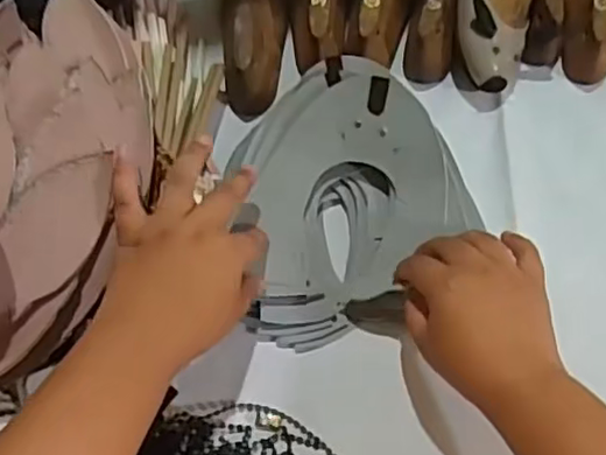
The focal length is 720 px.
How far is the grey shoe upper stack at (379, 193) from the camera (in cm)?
49.7
